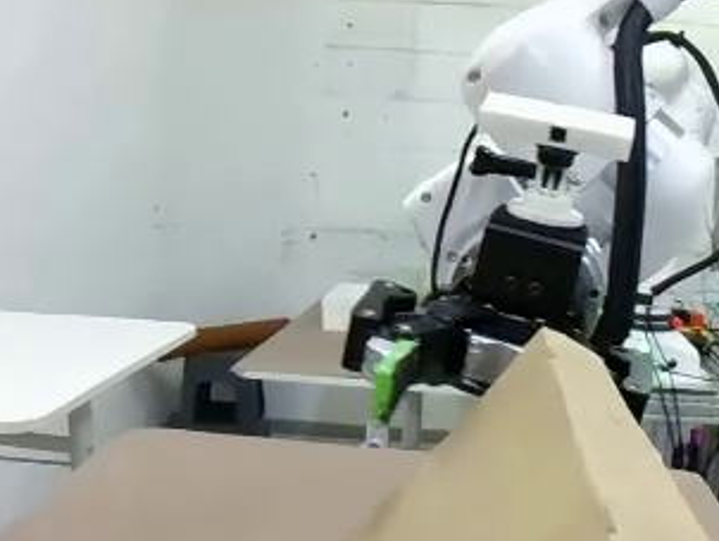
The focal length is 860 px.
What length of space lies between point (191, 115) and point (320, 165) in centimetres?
53.6

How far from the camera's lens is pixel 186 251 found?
331.0 centimetres

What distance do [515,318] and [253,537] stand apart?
1.068 feet

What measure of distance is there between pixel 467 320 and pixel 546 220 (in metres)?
0.075

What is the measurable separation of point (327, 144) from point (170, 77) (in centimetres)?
67.0

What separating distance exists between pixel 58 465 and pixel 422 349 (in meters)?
0.947

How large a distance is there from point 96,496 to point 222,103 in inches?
105.73

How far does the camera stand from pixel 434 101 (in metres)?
3.163

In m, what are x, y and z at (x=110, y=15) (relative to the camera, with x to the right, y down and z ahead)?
(-0.819, -0.843, 2.684)

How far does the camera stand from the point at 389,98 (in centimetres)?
317.8

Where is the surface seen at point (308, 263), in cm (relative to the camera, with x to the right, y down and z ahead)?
(-19.6, -2.9, 328.4)

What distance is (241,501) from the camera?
27.56 inches

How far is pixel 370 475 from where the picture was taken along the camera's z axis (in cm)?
77.4

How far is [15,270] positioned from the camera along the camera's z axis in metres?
2.235

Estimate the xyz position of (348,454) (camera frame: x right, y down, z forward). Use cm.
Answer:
(-1.1, 17.8, 82.6)

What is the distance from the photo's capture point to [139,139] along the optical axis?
9.911 feet

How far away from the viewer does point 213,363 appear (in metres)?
3.076

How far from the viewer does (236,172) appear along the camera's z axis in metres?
3.259
